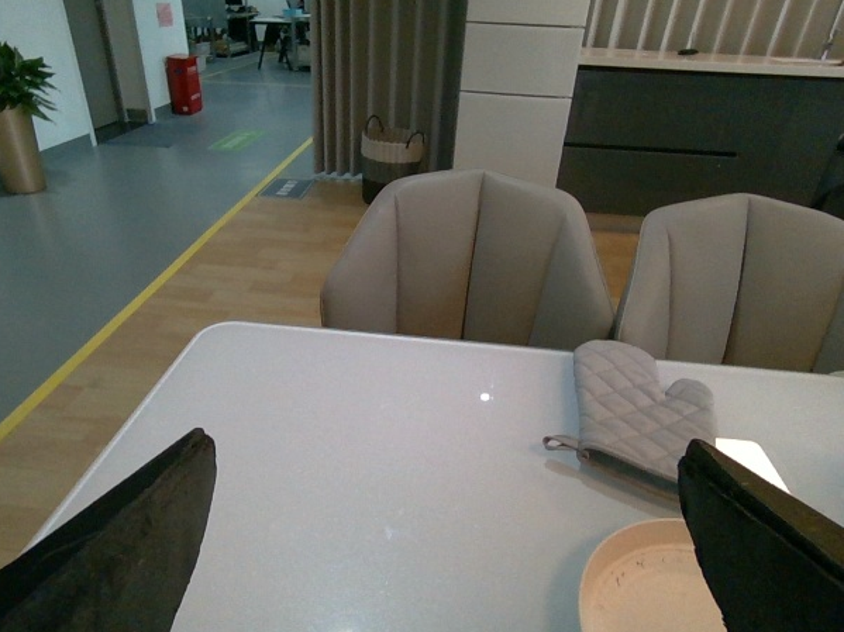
Q: How far forward until the jaws are level with the plate @ [648, 607]?
A) 29cm
B) 20cm
A: B) 20cm
Q: gripper to the plate @ [648, 607]: go left or go right?
A) right
B) left
A: A) right
Q: In the hand cam, gripper up or down to aim squarely at the plate @ [648, 607]?
A) down
B) up
A: A) down
